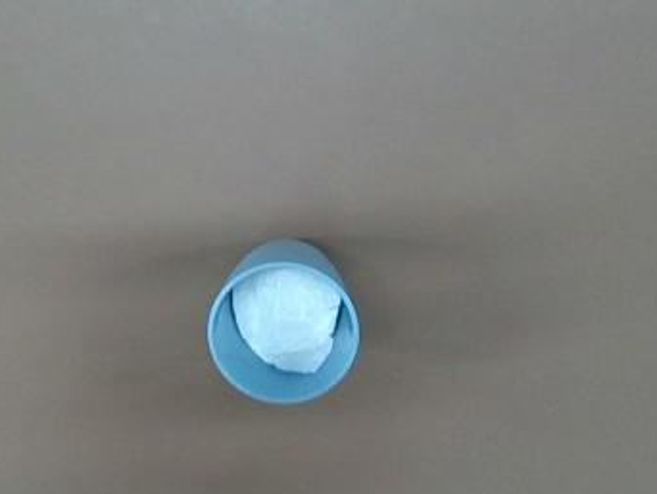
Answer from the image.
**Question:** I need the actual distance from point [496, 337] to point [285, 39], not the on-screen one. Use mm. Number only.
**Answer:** 231

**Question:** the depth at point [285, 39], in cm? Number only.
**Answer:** 44.5

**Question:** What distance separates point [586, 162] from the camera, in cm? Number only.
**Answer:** 47.2

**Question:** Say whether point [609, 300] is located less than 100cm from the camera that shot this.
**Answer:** yes

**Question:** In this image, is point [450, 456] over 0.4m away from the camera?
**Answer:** yes

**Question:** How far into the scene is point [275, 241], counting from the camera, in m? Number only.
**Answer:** 0.471

